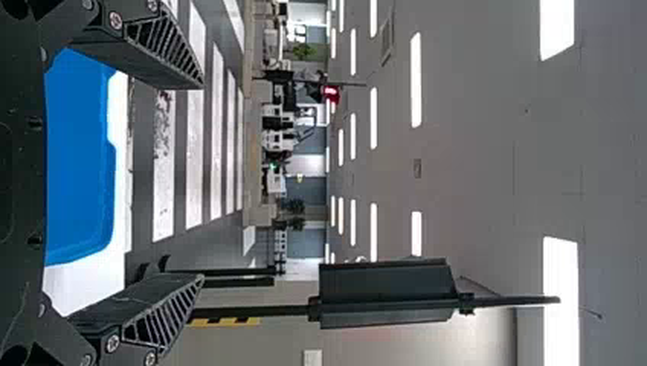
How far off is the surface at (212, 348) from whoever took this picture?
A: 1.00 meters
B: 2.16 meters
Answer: B
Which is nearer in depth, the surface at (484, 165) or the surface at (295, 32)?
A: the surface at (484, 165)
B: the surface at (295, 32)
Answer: A
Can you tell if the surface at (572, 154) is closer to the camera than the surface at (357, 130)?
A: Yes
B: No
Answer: A
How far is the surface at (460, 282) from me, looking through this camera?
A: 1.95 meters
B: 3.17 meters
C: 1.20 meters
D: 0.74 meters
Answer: B
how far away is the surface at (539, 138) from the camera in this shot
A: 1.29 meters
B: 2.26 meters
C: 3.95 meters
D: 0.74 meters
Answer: B
